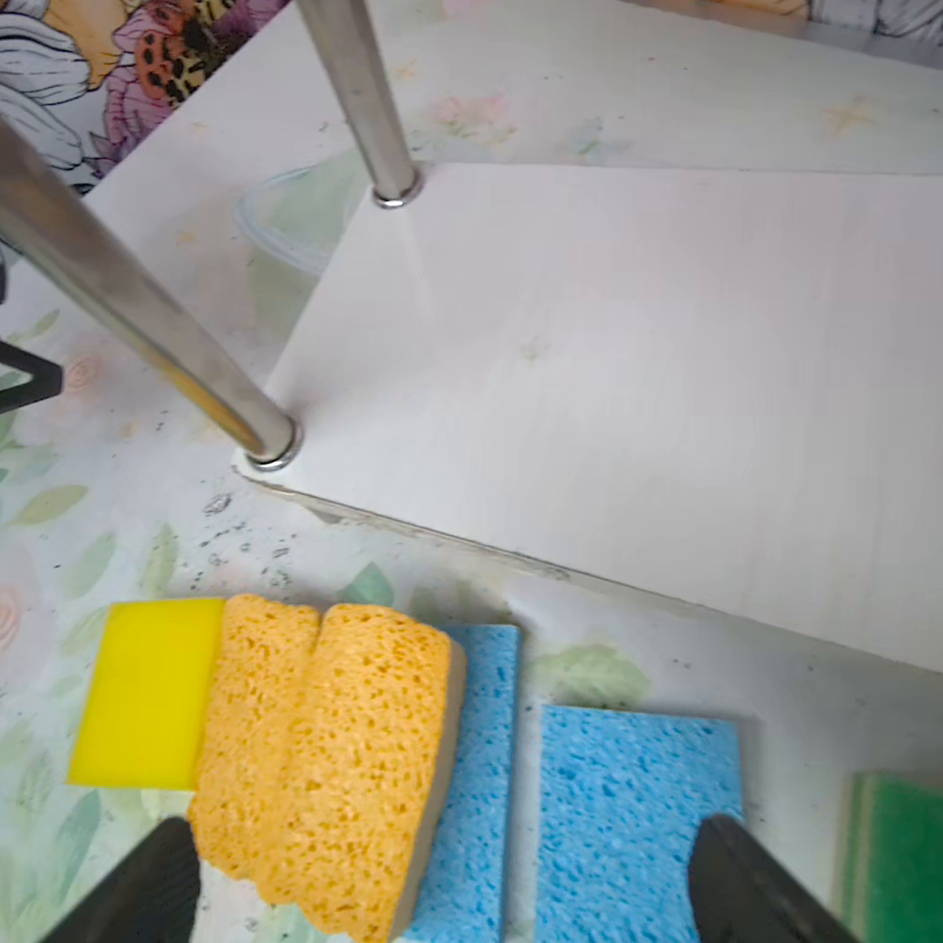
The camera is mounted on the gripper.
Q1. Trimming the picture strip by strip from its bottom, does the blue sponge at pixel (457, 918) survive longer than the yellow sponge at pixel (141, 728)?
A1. No.

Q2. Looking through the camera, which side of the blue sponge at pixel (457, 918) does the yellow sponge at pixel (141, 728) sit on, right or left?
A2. Left.

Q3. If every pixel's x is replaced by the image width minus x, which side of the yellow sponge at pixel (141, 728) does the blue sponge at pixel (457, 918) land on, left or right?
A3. Left.

